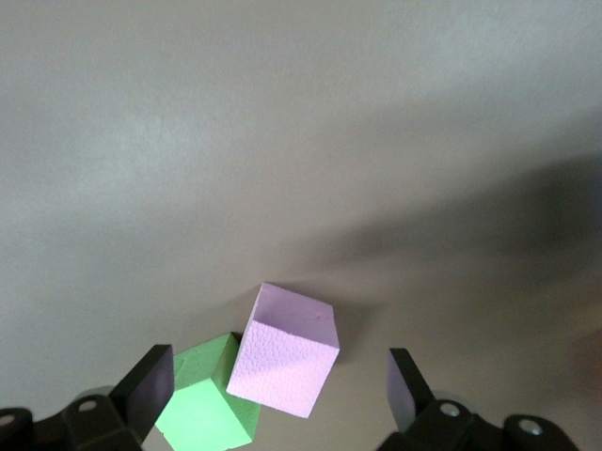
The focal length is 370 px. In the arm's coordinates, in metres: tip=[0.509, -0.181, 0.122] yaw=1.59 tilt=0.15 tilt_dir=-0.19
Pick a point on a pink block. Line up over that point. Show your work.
Pink block: pixel (284, 352)
Spot straight below the gripper: (295, 270)
Offset right in the picture ≈ -0.005 m
Offset up in the picture ≈ -0.033 m
Picture right, in the arm's axes = (cos(yaw), sin(yaw)) = (cos(1.59), sin(1.59)) = (-0.019, 1.000)
Picture up, in the arm's axes = (-sin(yaw), cos(yaw)) = (-1.000, -0.019)
Move = offset right × picture right + offset up × picture up = -0.005 × (-0.019, 1.000) + (-0.033) × (-1.000, -0.019) = (0.033, -0.004) m
Target = tip + move = (0.509, -0.181) + (0.033, -0.004) = (0.542, -0.185) m
Distance to move = √(0.033² + (-0.004)²) = 0.033 m
Lined up before the move (within 0.02 m)? 0.033 ≥ 0.02, so no
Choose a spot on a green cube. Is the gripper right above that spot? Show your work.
Green cube: pixel (209, 400)
Spot straight below the gripper: (295, 270)
Offset right in the picture ≈ -0.059 m
Offset up in the picture ≈ -0.075 m
Picture right, in the arm's axes = (cos(yaw), sin(yaw)) = (cos(1.59), sin(1.59)) = (-0.019, 1.000)
Picture up, in the arm's axes = (-sin(yaw), cos(yaw)) = (-1.000, -0.019)
Move = offset right × picture right + offset up × picture up = -0.059 × (-0.019, 1.000) + (-0.075) × (-1.000, -0.019) = (0.076, -0.058) m
Target = tip + move = (0.509, -0.181) + (0.076, -0.058) = (0.585, -0.239) m
Distance to move = √(0.076² + (-0.058)²) = 0.096 m
Lined up (within 0.02 m)? 0.096 ≥ 0.02, so no
